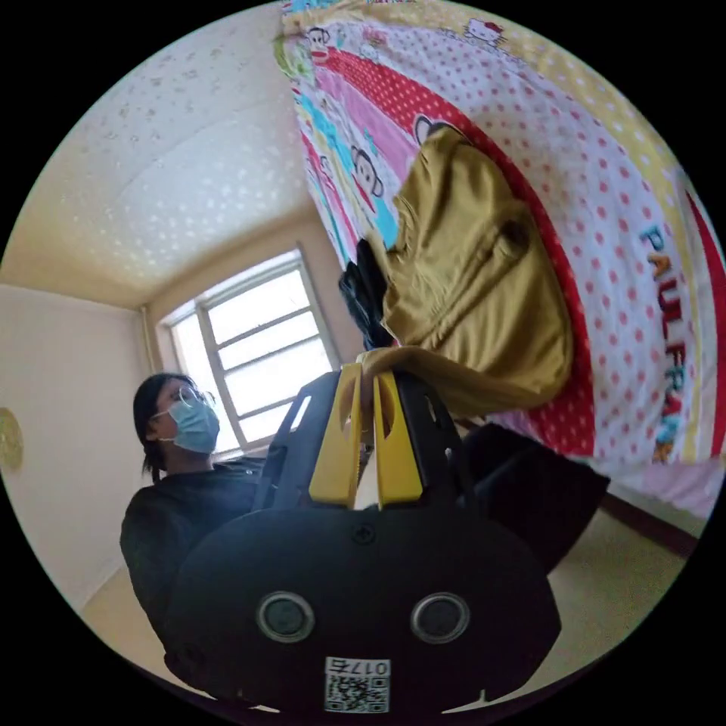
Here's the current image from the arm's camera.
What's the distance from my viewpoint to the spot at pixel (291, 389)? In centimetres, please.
219.2 cm
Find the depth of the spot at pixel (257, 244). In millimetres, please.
1838 mm
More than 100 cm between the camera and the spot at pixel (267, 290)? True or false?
true
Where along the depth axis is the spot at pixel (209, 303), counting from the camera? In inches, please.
81.4 in
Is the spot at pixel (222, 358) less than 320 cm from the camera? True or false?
true
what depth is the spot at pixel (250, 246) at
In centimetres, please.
183.5 cm
